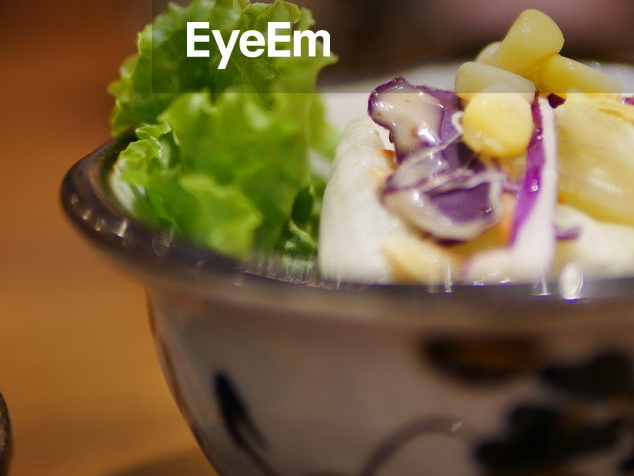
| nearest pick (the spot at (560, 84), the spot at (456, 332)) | spot at (456, 332) |
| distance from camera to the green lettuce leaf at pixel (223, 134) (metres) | 0.245 |
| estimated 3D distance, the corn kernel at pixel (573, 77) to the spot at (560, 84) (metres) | 0.002 |
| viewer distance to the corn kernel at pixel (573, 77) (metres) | 0.256 |
